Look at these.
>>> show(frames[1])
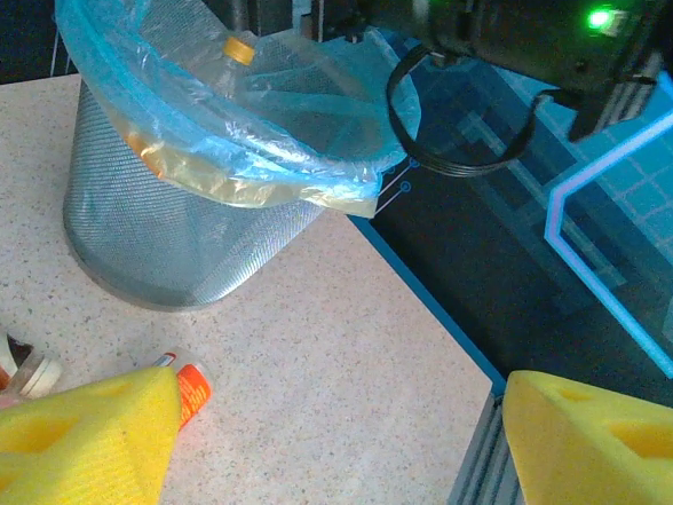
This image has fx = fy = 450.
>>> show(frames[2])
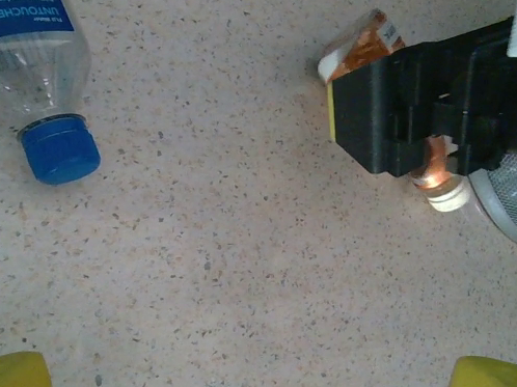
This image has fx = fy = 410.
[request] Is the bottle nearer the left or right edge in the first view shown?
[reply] Left.
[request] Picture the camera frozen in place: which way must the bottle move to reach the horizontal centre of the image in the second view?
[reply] Right.
